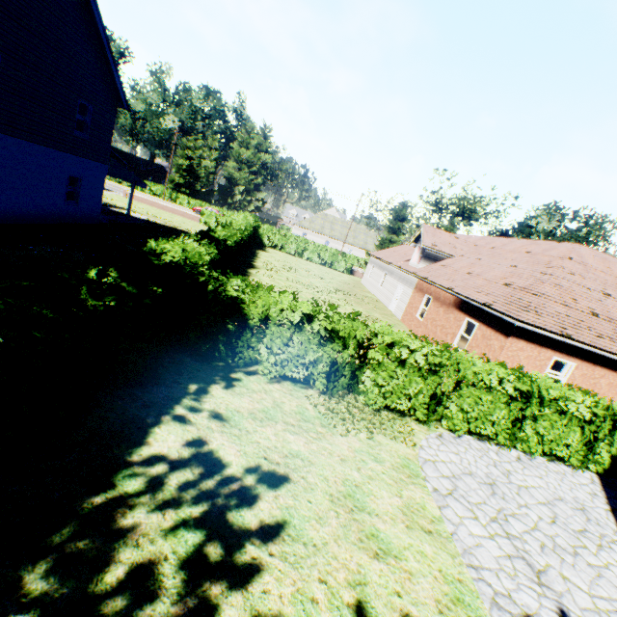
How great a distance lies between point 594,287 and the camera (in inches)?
560

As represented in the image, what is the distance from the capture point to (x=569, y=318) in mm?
12398

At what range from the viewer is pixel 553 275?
13.9 m

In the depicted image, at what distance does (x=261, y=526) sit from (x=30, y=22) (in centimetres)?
1824

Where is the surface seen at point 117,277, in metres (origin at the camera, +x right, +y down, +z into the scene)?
(-3.42, -0.56, 5.51)

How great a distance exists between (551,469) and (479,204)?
173ft

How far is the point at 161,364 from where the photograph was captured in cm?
726

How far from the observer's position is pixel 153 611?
3.15m

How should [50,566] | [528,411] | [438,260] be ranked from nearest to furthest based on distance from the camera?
[50,566]
[528,411]
[438,260]

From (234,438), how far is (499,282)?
1474cm

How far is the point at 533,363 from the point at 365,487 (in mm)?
10320

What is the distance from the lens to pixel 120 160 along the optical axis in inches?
2399

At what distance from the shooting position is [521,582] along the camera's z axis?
494cm

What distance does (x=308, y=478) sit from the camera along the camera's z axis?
5.50 meters

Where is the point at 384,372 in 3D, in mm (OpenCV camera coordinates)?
(2012, 1705, 8203)

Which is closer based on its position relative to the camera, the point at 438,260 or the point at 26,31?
the point at 26,31

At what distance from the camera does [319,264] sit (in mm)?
39656

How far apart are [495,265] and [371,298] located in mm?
11350

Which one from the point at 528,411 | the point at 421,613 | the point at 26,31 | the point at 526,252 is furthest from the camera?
the point at 526,252

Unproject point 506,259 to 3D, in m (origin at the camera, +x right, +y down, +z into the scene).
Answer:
(11.45, -2.81, 17.83)

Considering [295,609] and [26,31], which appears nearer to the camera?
[295,609]

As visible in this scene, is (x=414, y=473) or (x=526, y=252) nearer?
(x=414, y=473)

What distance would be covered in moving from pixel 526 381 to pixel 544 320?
14.9 ft
